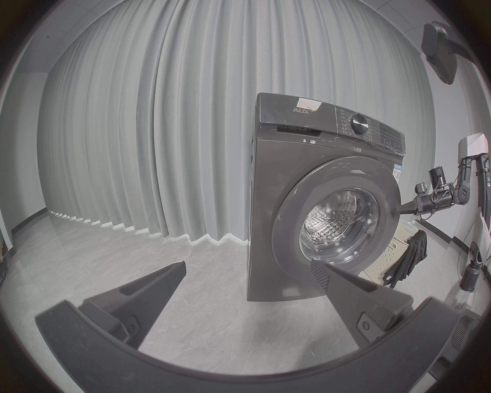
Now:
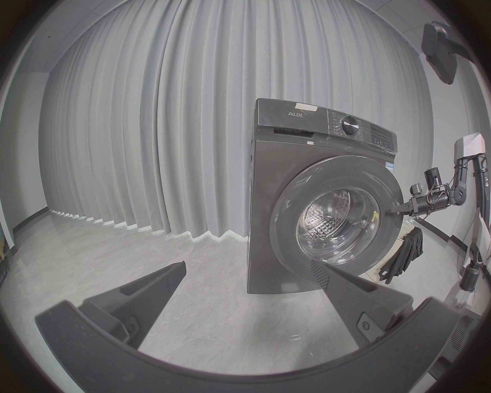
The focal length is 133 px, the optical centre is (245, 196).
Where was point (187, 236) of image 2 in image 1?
[185, 239]
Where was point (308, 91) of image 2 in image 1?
[311, 89]
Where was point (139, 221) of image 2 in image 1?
[136, 224]
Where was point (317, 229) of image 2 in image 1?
[320, 232]
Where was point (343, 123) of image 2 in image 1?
[352, 121]
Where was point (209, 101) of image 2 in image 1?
[207, 99]
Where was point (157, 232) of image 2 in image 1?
[155, 235]
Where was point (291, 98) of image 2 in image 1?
[295, 94]
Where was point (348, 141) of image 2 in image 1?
[357, 141]
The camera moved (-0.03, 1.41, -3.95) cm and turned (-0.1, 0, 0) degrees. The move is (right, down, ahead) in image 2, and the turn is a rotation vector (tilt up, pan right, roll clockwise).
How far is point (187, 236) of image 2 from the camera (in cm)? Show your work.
Same point in image 1: (185, 239)
Lens distortion: too large to triangulate
Depth by eye: about 106.0 cm
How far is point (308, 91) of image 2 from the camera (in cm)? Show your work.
Same point in image 1: (311, 89)
Lens distortion: too large to triangulate
Depth by eye: about 71.9 cm
